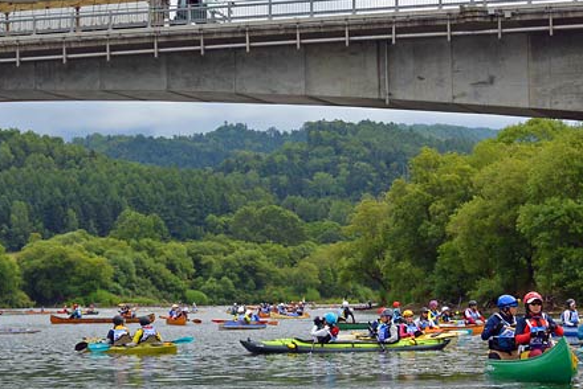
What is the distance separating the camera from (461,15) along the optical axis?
51354 mm

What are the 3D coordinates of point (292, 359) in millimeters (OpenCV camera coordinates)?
(24, 5660, 44061)

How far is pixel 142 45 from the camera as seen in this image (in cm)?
5567

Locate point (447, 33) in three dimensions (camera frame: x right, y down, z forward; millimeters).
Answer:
(6311, -6526, 51777)

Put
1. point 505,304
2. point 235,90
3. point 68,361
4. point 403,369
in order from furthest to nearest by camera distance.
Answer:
point 235,90, point 68,361, point 403,369, point 505,304

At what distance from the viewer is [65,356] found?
5105cm

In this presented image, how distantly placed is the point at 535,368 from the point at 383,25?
79.6ft

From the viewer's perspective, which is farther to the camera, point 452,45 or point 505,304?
point 452,45

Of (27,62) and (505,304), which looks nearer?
(505,304)

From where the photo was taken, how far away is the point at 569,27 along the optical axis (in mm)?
50316

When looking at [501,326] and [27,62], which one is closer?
[501,326]

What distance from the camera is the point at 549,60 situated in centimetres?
5175

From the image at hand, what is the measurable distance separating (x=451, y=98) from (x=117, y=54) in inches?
583

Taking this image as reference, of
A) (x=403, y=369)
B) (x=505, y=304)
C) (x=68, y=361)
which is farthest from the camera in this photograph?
(x=68, y=361)

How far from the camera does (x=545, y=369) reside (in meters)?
30.8

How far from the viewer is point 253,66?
181 feet

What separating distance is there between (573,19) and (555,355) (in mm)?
23584

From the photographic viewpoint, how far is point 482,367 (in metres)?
38.7

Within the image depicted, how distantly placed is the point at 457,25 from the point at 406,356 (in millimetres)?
14954

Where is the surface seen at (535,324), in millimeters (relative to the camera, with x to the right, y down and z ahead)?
(6056, 3233, 31720)

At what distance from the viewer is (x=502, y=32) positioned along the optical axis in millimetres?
51626

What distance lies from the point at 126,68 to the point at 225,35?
5110 millimetres

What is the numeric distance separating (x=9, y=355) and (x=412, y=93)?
20021 millimetres
